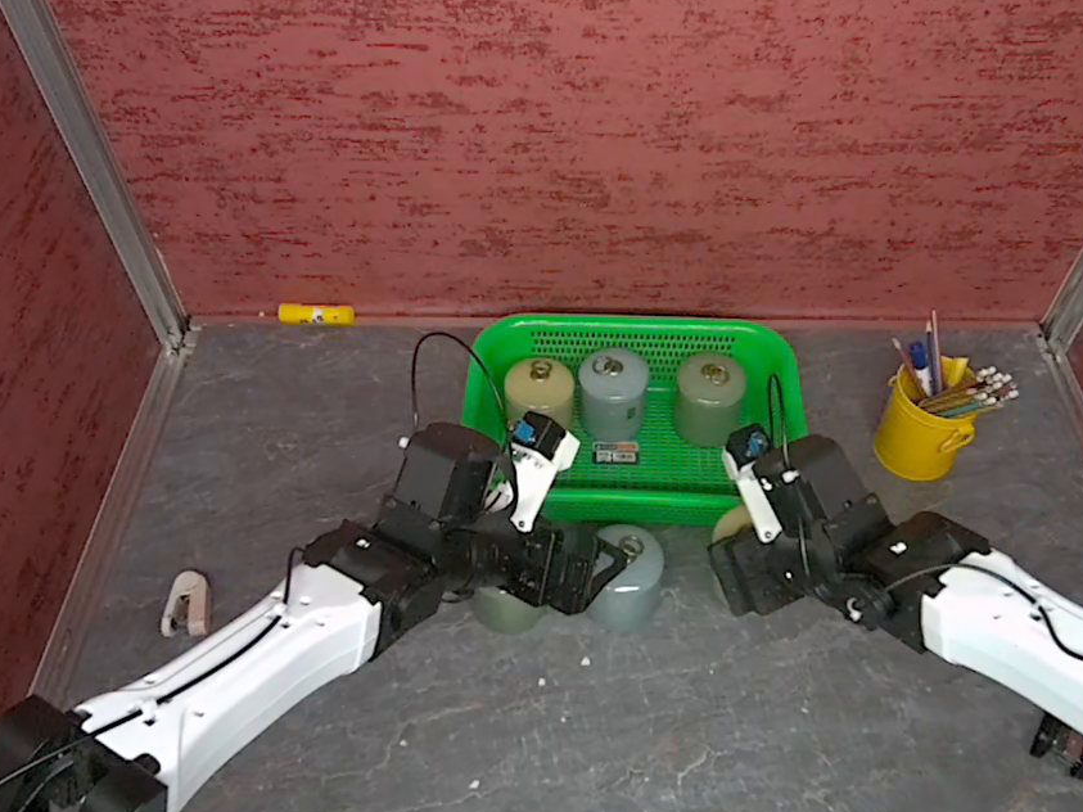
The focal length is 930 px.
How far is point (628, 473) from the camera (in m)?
1.08
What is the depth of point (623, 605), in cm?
94.0
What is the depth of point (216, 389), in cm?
117.1
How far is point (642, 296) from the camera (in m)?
1.25
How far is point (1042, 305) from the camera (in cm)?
125.5
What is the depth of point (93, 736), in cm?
44.8
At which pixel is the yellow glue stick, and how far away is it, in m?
(323, 314), 1.243 m
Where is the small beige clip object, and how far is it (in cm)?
(188, 592), 96.0 cm
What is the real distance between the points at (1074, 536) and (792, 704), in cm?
39.7
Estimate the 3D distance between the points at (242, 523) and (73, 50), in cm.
52.9
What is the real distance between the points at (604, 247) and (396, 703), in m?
0.60
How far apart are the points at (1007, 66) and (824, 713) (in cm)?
69.6
